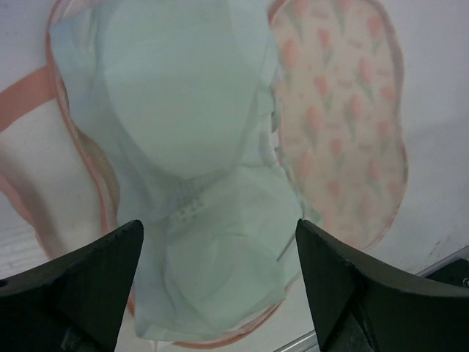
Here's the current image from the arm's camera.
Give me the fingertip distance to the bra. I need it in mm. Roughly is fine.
80 mm
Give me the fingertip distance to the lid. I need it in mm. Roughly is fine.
228 mm
